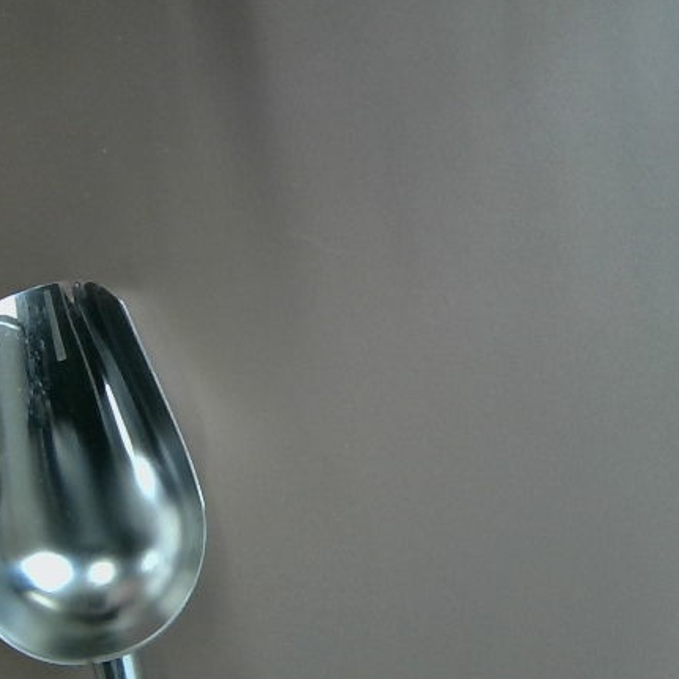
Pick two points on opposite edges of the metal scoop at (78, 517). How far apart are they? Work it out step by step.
True size ~ 14.9 cm
Opposite edges: (72, 284), (83, 663)
Size in the image = sqrt((83 - 72)**2 + (663 - 284)**2) = 379 px
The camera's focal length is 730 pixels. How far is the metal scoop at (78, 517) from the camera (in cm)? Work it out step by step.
Distance from the camera = focal length * true size / size in the image = 730 * 14.9 / 379 = 28.7 cm
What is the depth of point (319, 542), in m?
0.32
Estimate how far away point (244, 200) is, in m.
0.30
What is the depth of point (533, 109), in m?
0.30
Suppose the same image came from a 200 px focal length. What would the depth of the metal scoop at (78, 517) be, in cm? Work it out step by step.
Distance from the camera = focal length * true size / size in the image = 200 * 14.9 / 379 = 7.9 cm
